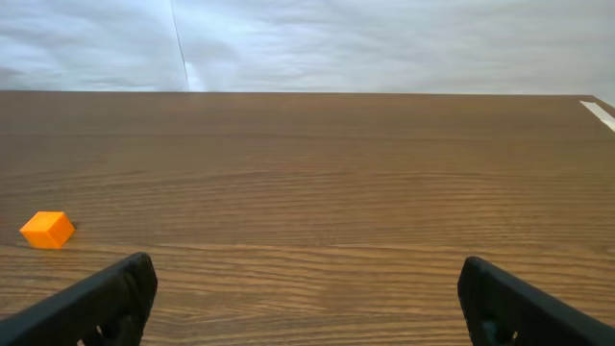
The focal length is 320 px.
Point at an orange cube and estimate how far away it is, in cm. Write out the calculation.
Location: (48, 230)
Opposite edges: (34, 215), (63, 244)
Apparent size = sqrt((63 - 34)^2 + (244 - 215)^2) = 41 px
True size ≈ 4.0 cm
Depth = focal length * true size / apparent size = 320 * 4.0 / 41 = 31.2 cm
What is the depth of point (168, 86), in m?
0.616
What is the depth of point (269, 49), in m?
0.569
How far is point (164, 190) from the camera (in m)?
0.381
